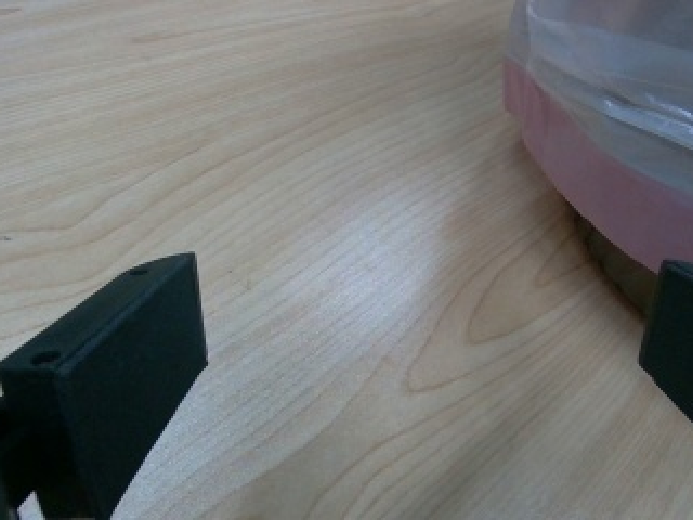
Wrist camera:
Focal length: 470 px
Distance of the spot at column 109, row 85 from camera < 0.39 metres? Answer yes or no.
yes
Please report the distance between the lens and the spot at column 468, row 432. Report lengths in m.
Roughly 0.135 metres from the viewpoint.
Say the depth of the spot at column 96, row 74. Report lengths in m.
Looks like 0.226 metres.
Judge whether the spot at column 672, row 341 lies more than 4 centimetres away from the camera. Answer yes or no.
yes
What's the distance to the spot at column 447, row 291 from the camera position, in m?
It's roughly 0.166 metres from the lens.
